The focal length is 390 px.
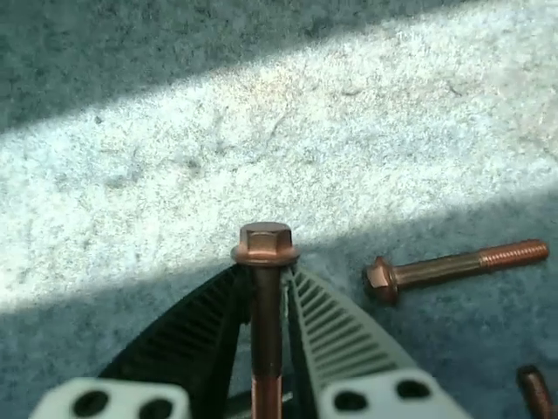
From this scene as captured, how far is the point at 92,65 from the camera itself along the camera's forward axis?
164 mm

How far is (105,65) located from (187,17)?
0.04 m

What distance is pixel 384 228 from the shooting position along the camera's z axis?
16.6 cm

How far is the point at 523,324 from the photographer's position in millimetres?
167

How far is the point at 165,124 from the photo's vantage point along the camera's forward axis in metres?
0.17

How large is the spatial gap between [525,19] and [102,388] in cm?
19.0

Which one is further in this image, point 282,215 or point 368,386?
point 282,215

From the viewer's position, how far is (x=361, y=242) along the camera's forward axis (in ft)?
0.55

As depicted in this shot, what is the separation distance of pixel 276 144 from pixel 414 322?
0.10m

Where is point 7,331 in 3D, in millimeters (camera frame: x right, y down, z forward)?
(-122, 55, 177)

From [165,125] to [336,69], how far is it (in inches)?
2.95

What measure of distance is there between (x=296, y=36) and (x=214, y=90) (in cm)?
4.0

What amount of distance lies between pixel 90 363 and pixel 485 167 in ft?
0.62

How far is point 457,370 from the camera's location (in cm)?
17.0

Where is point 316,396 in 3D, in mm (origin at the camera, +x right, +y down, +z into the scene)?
(7, 36, 76)

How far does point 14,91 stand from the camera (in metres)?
0.17

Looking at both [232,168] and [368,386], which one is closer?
[368,386]

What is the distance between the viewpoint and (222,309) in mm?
106

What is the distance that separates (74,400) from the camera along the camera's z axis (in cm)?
6.9

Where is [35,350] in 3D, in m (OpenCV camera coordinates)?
(-0.110, 0.064, 0.177)

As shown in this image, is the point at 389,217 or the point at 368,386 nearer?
the point at 368,386
